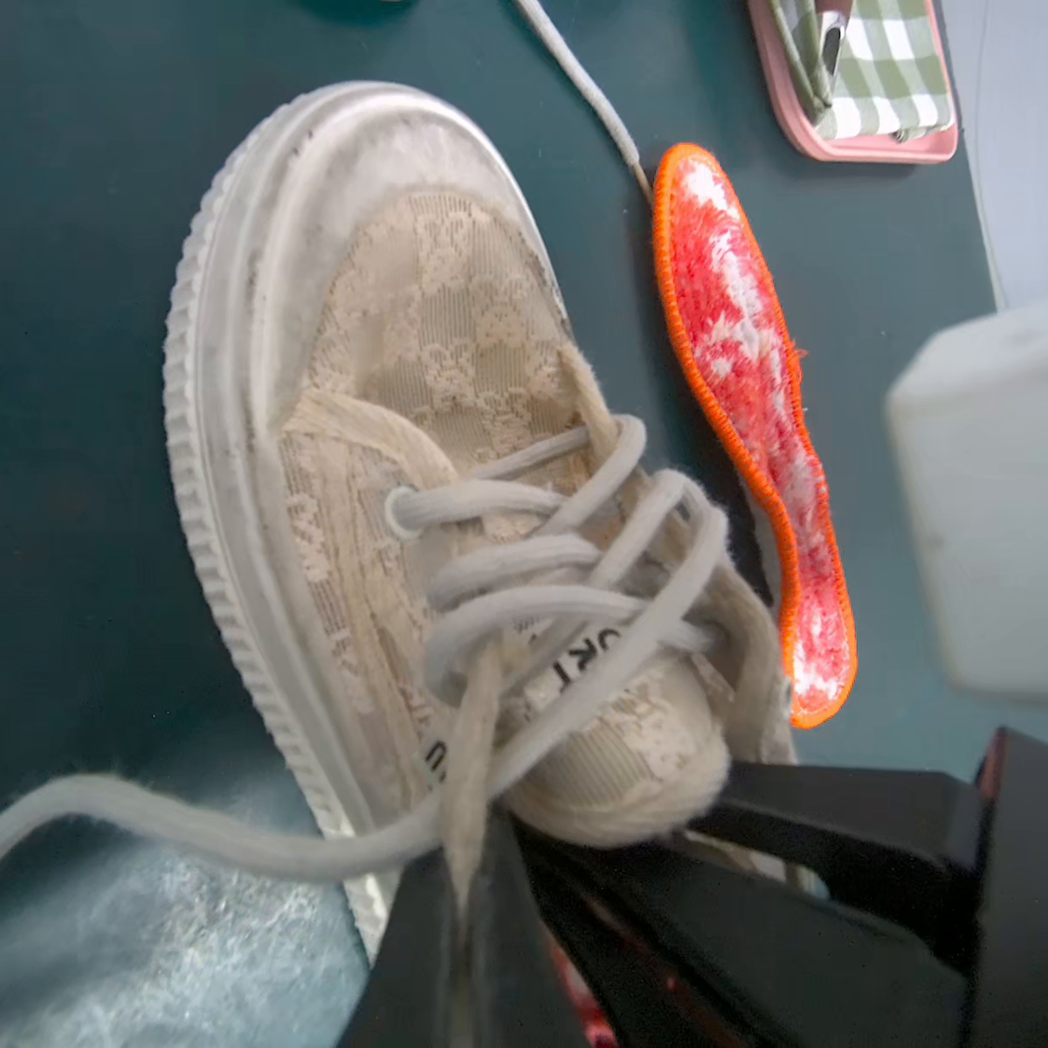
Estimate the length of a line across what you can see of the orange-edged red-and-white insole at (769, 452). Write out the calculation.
True span ≈ 22.7 cm
Edges: (672, 149), (847, 696)
Span in the image = √((847 − 672)² + (696 − 149)²) = 574 px
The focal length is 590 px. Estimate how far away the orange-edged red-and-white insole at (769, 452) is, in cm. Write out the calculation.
Depth = focal length × true span / span in the image = 590 × 22.7 / 574 = 23.3 cm
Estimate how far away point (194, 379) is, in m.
0.128
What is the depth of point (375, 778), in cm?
11.5
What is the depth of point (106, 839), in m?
0.120
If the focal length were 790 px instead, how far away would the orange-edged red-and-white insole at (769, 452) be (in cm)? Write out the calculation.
Depth = focal length × true span / span in the image = 790 × 22.7 / 574 = 31.2 cm
